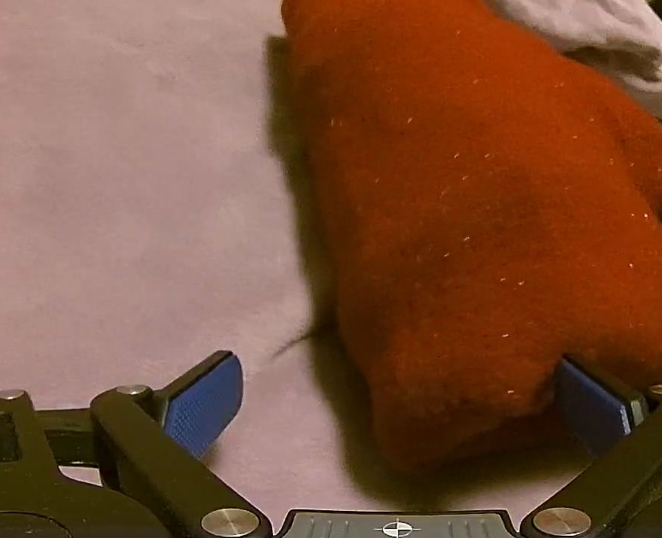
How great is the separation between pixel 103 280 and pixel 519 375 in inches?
5.86

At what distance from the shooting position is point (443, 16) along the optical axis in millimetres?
230

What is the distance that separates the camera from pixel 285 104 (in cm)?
30.7

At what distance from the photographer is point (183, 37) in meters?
0.310

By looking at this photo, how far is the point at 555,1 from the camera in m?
0.450

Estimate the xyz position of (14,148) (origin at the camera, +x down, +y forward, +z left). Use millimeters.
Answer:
(-50, 217, 142)

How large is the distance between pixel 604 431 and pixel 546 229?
0.240 ft

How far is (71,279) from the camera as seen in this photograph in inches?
7.67

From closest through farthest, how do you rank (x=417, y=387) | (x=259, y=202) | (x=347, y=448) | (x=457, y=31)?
1. (x=417, y=387)
2. (x=347, y=448)
3. (x=457, y=31)
4. (x=259, y=202)

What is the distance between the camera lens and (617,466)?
0.071 metres

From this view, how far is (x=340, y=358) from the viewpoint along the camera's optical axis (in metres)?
0.222

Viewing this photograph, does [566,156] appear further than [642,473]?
Yes

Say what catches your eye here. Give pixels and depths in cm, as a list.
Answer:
- red knit [483,192]: 17.3 cm
- bed [18,118]: 22.7 cm

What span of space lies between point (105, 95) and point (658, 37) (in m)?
0.511

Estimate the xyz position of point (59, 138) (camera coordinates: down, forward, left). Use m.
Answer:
(-0.057, 0.232, 0.126)

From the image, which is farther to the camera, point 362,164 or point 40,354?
point 362,164

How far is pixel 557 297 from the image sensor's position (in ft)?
0.507

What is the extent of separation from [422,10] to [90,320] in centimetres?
18.9
